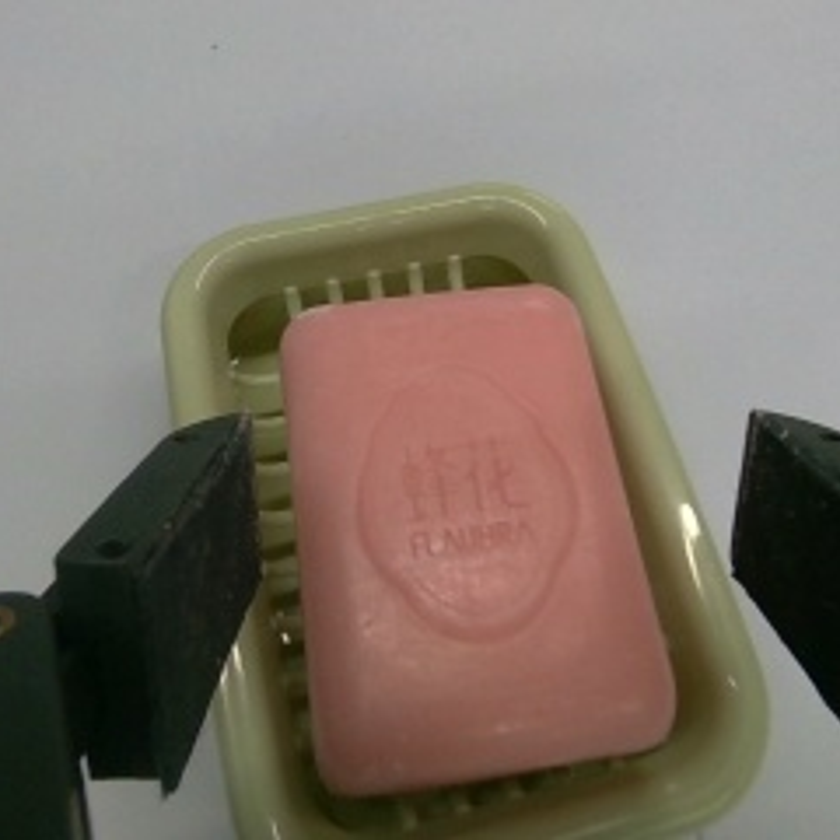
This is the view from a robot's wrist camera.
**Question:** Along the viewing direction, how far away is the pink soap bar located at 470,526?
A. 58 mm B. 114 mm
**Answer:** B

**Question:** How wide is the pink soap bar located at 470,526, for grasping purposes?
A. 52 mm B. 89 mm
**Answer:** A

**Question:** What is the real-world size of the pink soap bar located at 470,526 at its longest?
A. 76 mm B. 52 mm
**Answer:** A

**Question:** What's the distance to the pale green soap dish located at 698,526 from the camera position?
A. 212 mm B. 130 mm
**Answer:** B

